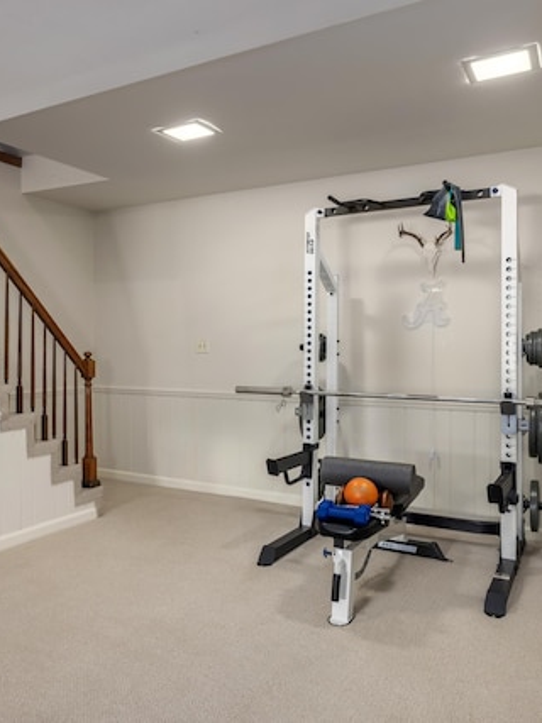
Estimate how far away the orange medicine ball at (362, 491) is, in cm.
328.1
